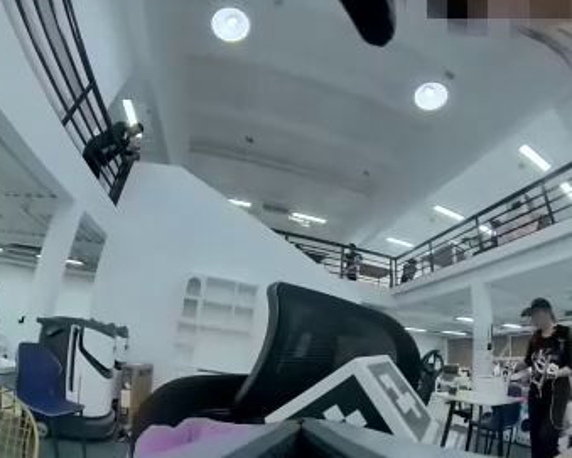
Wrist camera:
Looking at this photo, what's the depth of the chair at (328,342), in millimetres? 310 millimetres.
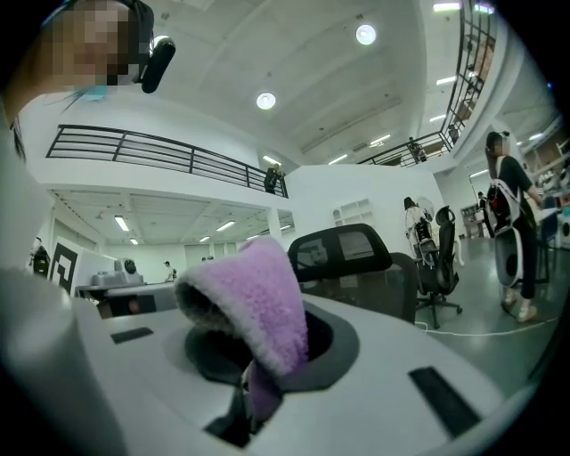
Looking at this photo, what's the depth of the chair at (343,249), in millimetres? 380 millimetres.
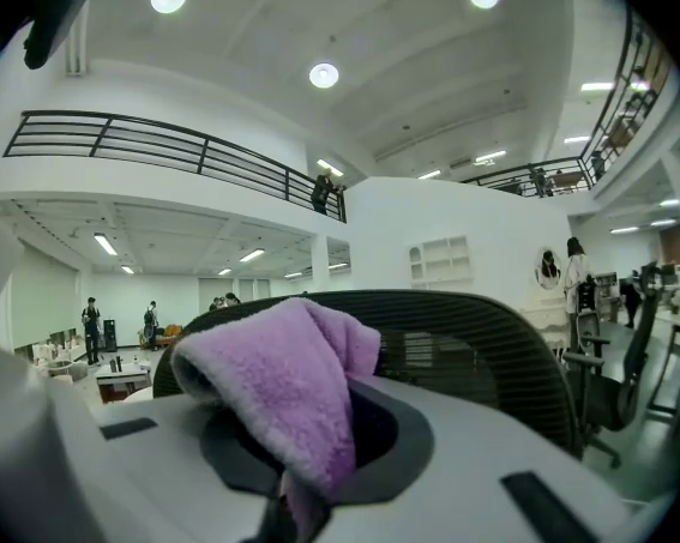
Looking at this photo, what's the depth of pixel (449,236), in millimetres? 2473 millimetres.
